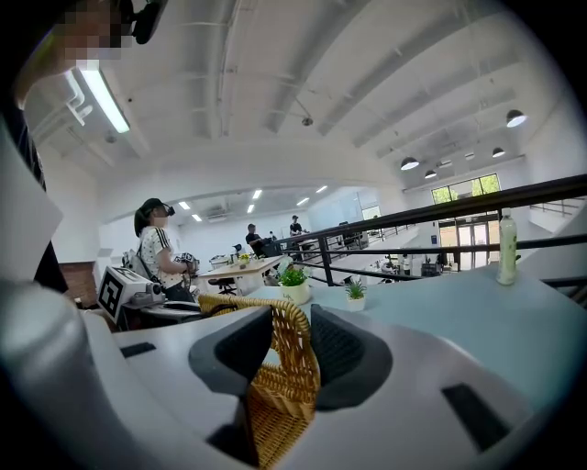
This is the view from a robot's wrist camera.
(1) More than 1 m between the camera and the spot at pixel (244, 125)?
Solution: yes
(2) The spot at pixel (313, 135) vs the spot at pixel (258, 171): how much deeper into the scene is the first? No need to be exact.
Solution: about 0.5 m
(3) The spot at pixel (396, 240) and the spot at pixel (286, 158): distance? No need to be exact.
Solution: about 4.4 m
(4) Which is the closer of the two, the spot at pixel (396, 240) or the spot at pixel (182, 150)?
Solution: the spot at pixel (182, 150)
